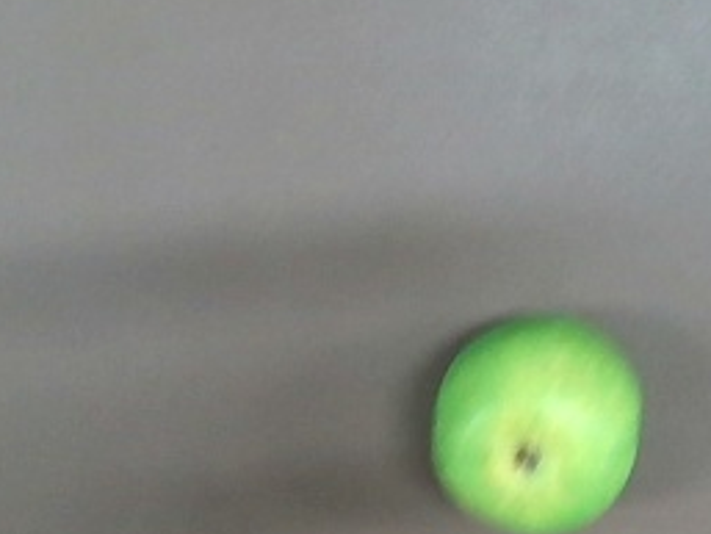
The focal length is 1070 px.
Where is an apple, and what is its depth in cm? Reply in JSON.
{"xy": [540, 397], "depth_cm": 37.6}
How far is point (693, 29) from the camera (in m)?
0.393
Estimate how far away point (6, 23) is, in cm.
40.3
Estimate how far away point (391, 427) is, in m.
0.438
